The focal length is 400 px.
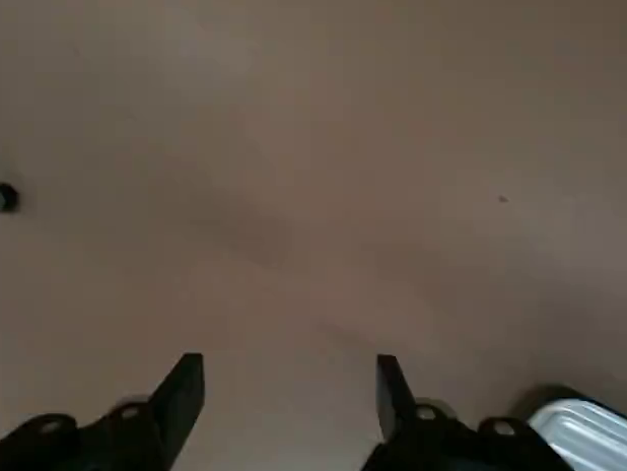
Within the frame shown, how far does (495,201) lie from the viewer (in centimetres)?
25.1

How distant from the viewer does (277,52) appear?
0.820 ft

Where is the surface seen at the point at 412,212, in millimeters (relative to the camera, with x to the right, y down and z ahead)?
(65, -15, 258)

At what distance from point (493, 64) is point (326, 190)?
0.416 ft

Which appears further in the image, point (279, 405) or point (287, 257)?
point (279, 405)

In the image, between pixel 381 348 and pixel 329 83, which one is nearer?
pixel 329 83

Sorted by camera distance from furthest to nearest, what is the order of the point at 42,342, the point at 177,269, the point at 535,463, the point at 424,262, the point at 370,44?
the point at 42,342
the point at 177,269
the point at 424,262
the point at 370,44
the point at 535,463

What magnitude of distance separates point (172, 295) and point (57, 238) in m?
0.10

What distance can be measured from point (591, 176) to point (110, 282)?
1.102 ft

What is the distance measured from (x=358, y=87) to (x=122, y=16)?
0.530ft

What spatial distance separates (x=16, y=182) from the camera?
0.28 metres

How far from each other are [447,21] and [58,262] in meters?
0.32

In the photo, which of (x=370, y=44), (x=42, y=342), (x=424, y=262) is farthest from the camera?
(x=42, y=342)

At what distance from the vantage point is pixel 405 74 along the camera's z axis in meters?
0.24

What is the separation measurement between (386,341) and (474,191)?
118 millimetres

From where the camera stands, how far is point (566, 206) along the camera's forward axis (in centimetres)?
24.7

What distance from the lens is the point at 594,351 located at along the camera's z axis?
0.26 meters

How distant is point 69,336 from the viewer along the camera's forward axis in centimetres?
30.4

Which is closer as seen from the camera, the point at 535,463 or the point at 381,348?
the point at 535,463

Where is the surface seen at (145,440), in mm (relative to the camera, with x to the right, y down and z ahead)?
(-37, 45, 86)

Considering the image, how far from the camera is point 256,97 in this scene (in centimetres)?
25.6

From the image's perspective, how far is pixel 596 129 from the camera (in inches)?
9.36

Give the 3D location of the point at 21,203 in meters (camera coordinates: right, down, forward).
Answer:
(-0.216, -0.024, 0.288)
